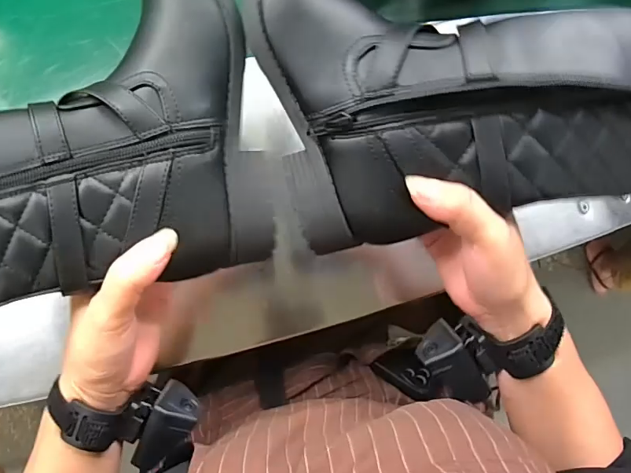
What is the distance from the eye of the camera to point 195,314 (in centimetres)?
45.6

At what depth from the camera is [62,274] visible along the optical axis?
222mm

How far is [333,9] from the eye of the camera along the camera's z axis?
0.246 m

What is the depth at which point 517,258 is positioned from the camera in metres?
0.256

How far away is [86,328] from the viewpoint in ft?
0.773

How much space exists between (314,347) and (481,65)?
292 mm

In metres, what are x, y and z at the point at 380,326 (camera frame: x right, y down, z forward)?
(0.064, 0.086, 0.458)

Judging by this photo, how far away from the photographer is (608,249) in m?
1.121

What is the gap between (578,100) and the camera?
23.9cm

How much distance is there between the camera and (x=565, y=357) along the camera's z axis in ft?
0.948

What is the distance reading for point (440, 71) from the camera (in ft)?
0.777

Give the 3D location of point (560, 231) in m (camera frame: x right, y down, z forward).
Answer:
(0.229, -0.007, 0.407)

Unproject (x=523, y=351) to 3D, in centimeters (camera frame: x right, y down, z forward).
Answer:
(13.4, 7.0, 27.9)
